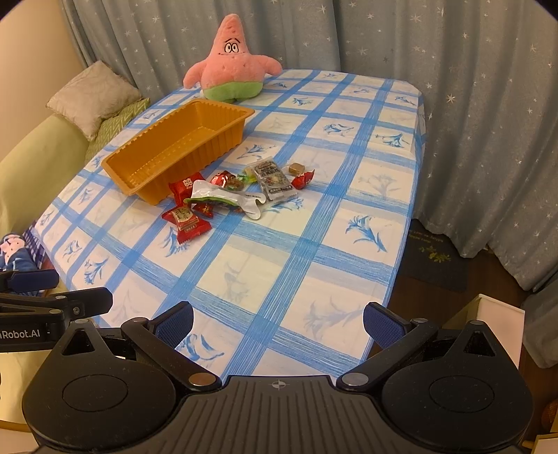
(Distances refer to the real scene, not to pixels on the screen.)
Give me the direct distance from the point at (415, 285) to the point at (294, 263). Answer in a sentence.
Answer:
That's roughly 938 mm.
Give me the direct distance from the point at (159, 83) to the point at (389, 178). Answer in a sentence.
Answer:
That's roughly 1352 mm.
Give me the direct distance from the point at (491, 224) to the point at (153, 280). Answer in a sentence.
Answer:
That's roughly 1185 mm.
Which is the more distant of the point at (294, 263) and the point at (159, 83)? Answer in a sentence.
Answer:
The point at (159, 83) is the more distant one.
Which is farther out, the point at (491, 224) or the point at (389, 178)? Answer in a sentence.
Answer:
That's the point at (491, 224).
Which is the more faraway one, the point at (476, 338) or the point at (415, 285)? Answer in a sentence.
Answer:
The point at (415, 285) is farther.
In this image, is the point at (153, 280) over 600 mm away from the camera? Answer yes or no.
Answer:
No.
